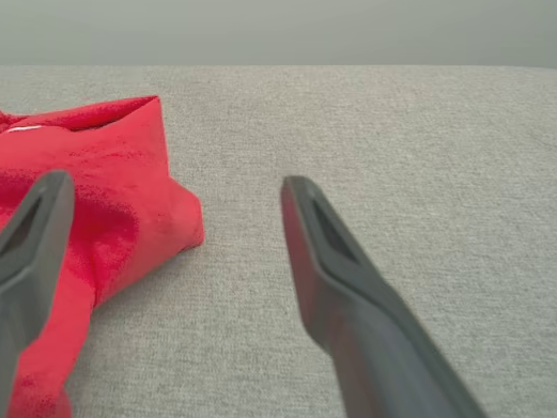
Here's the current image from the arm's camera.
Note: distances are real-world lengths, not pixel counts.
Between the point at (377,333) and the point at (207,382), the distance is 14.1 cm.
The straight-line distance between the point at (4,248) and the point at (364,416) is 5.9 cm.
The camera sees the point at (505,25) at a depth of 61.1 cm.
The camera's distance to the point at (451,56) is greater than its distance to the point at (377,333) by 55.7 cm.
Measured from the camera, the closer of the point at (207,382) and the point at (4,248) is the point at (4,248).
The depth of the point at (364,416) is 7.6 cm.
